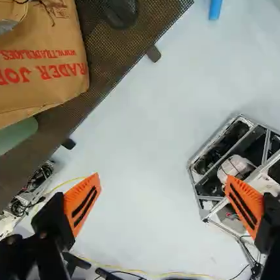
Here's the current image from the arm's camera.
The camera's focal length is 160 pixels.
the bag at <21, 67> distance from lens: 29 centimeters.
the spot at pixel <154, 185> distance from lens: 132 centimeters.
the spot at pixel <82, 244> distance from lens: 167 centimeters.
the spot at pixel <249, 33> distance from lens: 85 centimeters.
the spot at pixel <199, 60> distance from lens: 94 centimeters.
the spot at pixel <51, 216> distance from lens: 12 centimeters.
